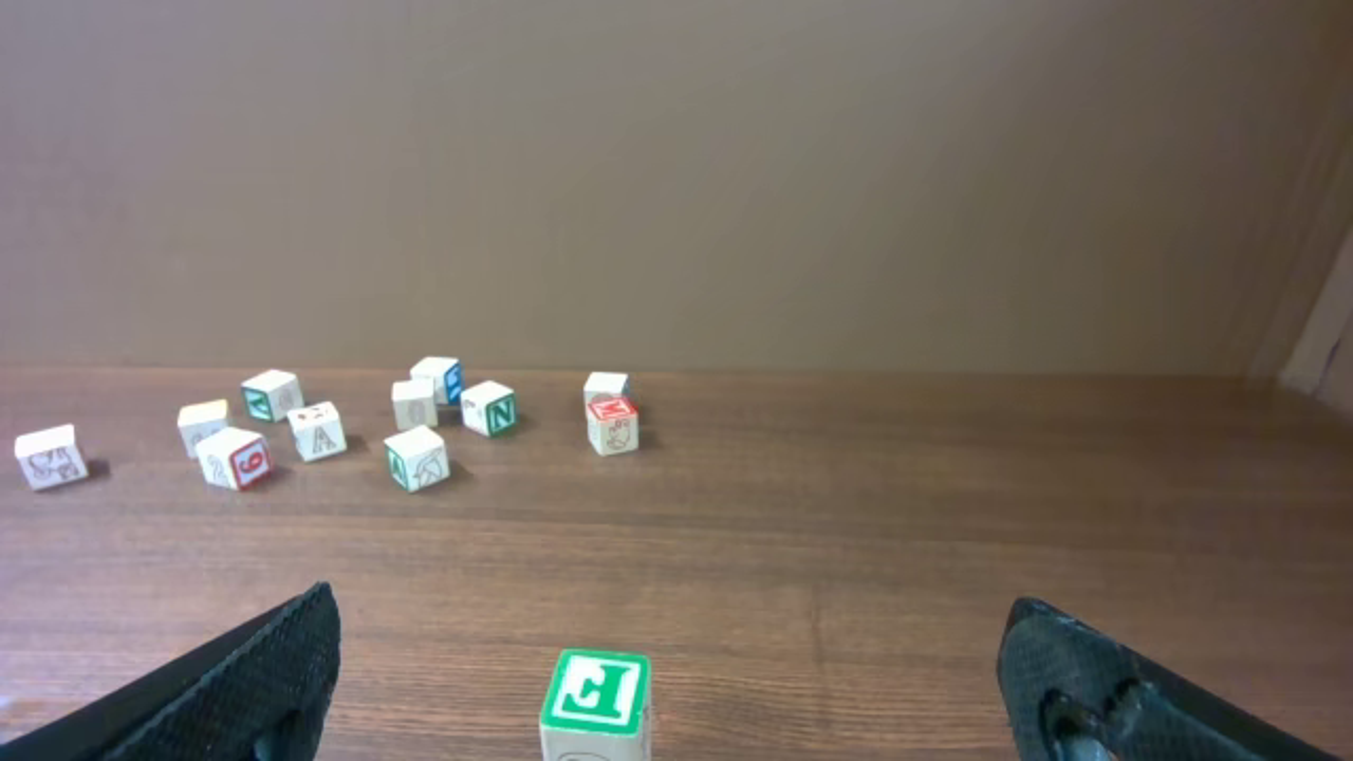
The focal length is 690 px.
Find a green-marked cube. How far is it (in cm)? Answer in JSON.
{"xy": [599, 704], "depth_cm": 20.4}
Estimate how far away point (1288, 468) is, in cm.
49.1
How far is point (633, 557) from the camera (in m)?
0.40
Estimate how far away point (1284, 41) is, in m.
0.52
